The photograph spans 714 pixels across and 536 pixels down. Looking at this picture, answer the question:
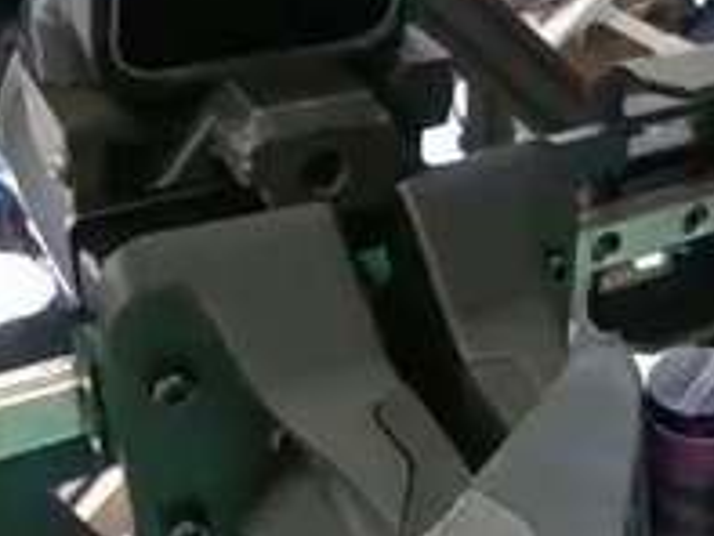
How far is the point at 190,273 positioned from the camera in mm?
157

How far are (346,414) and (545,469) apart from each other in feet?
0.25

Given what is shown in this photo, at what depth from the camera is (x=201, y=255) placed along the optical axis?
158mm

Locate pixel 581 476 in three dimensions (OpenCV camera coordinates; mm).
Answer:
(15, 14, 77)

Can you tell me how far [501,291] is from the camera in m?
0.16

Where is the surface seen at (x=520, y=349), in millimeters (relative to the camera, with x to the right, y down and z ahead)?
(23, 11, 160)

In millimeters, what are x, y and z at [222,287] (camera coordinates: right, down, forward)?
(-16, 2, 157)

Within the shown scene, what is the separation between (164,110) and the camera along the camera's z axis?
17.6cm

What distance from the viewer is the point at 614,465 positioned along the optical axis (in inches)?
3.09

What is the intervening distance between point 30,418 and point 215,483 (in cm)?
2.6

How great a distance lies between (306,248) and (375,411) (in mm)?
24

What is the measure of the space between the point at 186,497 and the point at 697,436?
0.09 metres

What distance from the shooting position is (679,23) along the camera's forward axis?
2121mm

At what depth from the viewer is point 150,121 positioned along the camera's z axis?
0.575ft

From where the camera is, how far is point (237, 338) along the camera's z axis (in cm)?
15.5

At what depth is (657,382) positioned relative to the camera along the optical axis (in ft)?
0.31
